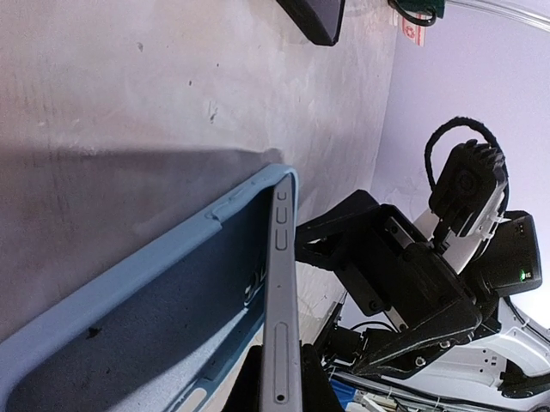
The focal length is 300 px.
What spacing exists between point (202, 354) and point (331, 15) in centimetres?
17.5

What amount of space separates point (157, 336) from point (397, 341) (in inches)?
4.30

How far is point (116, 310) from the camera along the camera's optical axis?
6.9 centimetres

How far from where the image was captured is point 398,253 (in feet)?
0.66

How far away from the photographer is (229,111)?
10.2cm

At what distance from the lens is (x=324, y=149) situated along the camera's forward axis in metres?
0.22

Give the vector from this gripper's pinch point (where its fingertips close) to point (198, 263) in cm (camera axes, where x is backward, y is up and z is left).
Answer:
(-0.5, 3.2, 2.8)

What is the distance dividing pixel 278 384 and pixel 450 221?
0.15 m

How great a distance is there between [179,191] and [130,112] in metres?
0.03

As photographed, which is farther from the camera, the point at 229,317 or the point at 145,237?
the point at 229,317

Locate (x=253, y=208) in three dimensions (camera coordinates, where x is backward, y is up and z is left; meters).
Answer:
(-0.122, -0.001, 0.009)

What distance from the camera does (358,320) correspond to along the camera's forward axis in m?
0.74

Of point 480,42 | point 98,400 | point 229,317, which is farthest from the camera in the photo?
point 480,42

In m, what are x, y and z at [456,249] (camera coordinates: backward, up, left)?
(-0.180, -0.029, -0.123)

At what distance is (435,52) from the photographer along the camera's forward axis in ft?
1.89

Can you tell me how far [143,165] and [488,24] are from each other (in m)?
0.81

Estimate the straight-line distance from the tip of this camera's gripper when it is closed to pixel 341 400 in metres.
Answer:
0.79

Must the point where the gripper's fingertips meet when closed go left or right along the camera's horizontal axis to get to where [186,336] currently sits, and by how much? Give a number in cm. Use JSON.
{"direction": "left", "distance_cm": 3.5}

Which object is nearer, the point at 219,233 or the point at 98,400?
the point at 98,400

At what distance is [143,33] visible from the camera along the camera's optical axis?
6.0 cm

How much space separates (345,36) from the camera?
203mm

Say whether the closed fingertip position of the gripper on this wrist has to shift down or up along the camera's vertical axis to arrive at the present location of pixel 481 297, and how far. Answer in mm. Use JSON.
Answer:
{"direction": "down", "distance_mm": 28}

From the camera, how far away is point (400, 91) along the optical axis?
0.62m

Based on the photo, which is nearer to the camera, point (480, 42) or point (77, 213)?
point (77, 213)

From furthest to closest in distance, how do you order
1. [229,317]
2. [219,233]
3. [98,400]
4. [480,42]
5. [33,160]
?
[480,42], [229,317], [219,233], [98,400], [33,160]

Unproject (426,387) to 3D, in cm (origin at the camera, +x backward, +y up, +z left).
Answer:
(-65.5, -49.4, -41.1)

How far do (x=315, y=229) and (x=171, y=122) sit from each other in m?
0.12
